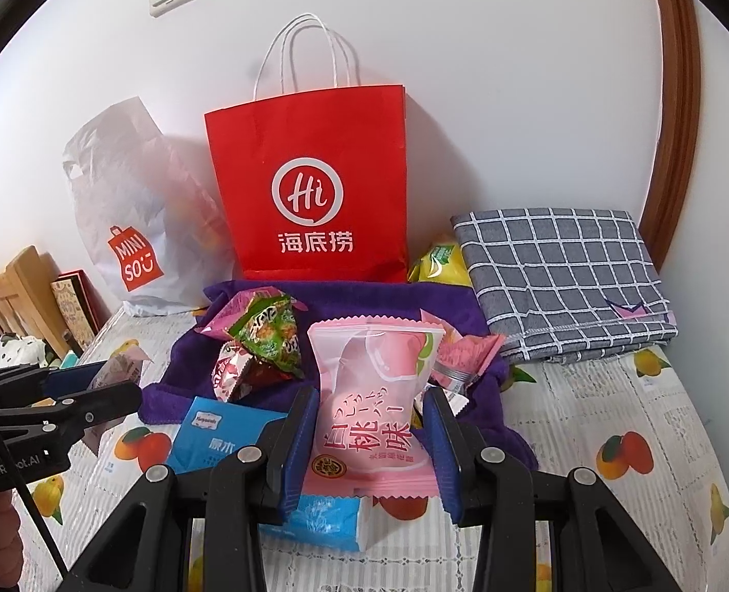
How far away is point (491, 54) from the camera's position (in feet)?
1.015

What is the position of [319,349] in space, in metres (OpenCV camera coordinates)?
(-0.017, 0.020, 0.120)

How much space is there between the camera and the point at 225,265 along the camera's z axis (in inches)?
16.81

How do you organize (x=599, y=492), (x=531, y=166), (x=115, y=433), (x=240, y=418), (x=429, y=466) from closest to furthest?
1. (x=599, y=492)
2. (x=429, y=466)
3. (x=240, y=418)
4. (x=115, y=433)
5. (x=531, y=166)

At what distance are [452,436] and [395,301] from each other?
0.313 metres

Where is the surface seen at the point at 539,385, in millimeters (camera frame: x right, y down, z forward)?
(184, 92, 288)

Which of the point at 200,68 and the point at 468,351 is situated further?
the point at 200,68

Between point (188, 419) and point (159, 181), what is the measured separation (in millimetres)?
292

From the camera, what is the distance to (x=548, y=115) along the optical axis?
350mm

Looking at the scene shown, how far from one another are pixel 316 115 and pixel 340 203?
0.104 metres

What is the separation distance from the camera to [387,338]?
112mm

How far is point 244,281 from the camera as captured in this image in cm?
42.0

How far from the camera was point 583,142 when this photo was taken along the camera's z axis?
1.186 feet

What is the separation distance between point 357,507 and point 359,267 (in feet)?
0.940

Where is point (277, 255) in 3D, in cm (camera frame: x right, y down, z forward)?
(-11.3, -5.3, 40.0)

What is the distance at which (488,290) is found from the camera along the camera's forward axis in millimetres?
348

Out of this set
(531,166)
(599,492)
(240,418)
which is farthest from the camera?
(531,166)

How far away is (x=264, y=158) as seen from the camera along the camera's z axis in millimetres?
321

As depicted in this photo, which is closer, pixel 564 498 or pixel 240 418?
pixel 564 498

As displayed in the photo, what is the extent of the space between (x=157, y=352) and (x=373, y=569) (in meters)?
0.368

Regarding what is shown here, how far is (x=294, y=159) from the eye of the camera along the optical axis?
32.0 centimetres

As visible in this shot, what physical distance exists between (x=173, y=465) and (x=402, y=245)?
1.087 ft

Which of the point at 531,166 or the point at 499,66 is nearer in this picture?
the point at 499,66
